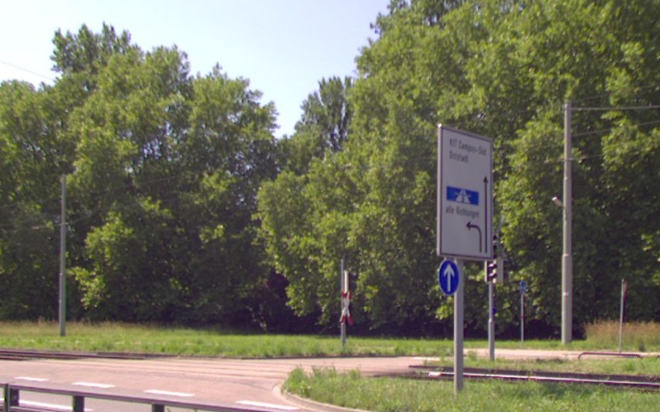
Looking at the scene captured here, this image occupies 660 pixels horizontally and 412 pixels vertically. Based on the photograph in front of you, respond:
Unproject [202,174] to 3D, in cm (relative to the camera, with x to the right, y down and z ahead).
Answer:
(-1070, -250, 7068)

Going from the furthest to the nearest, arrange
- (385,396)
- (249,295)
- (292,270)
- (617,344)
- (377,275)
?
(249,295) > (292,270) > (377,275) > (617,344) > (385,396)

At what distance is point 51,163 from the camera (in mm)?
71636

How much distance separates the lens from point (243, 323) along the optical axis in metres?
69.1

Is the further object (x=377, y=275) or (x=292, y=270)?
(x=292, y=270)

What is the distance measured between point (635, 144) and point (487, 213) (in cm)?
2793

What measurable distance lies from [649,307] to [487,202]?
29.4 meters

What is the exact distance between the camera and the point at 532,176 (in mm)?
42440

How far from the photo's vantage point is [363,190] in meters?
56.6

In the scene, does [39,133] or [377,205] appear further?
[39,133]

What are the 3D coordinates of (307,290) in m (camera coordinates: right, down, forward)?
(-1.48, 5.40, 53.82)

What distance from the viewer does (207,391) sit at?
58.8 ft

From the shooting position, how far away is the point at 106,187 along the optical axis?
6538cm

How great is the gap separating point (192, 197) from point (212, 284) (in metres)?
16.3

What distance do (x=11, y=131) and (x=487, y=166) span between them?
62.9 m

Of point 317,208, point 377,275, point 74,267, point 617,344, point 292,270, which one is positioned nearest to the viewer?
point 617,344

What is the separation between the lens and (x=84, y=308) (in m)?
61.9

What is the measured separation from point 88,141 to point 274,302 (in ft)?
62.8

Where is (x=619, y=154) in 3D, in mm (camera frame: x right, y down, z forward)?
(13844, -2373, 40147)

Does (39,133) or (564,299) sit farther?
(39,133)

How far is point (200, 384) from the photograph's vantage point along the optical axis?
19.5 meters

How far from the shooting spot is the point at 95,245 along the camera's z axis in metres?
62.6

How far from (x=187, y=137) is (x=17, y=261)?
65.2 ft
